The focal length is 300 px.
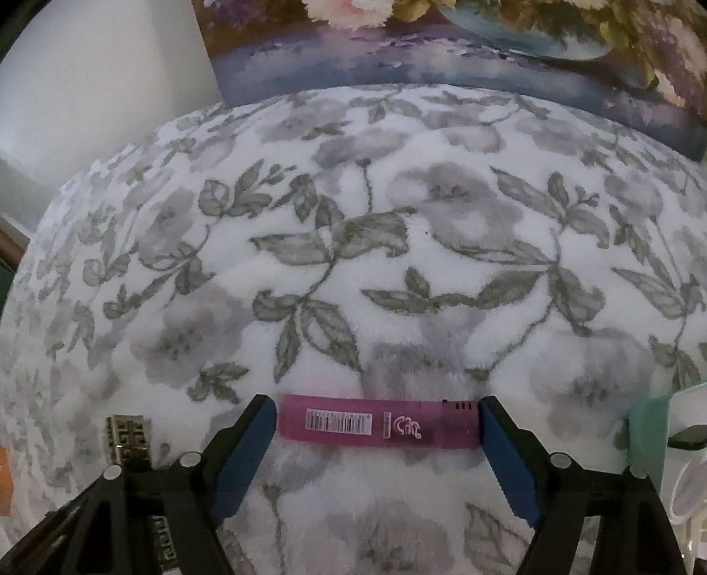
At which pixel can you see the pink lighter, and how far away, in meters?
(378, 422), 0.105 meters

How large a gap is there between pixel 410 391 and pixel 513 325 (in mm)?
55

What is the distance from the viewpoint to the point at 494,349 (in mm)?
118

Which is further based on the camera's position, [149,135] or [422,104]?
[149,135]

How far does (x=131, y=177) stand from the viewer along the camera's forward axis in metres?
0.258

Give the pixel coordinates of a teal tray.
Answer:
[646,436]

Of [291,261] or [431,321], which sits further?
[291,261]

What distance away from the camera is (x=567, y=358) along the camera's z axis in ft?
0.358

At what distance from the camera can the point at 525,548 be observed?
75 mm

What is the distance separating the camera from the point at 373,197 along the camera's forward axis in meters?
0.168

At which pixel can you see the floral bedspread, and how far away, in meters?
(416, 245), 0.147 meters

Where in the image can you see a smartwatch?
(697, 436)

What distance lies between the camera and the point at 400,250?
14.7cm

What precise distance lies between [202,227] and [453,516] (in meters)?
0.217

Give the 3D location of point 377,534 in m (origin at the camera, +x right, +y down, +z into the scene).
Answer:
(0.008, 0.099, 0.092)

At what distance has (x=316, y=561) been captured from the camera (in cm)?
8.9

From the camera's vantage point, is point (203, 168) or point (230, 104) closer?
point (203, 168)

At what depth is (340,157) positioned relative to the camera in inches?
7.48

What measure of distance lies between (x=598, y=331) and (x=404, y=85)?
25.1 cm

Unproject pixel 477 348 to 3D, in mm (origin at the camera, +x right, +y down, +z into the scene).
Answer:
(53, 26, 120)

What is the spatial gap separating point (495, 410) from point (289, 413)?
0.080 metres
